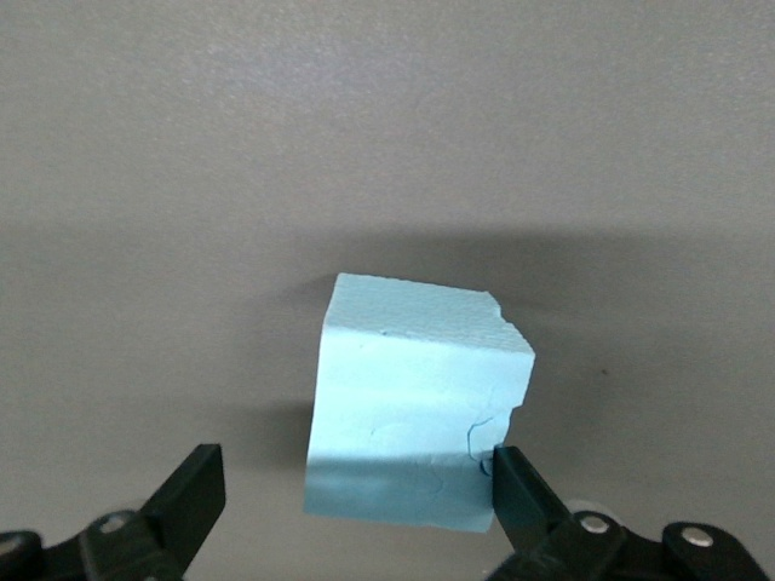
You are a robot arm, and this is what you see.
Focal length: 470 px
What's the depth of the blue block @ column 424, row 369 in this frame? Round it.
0.13 m

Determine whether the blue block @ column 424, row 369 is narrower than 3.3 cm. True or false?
false

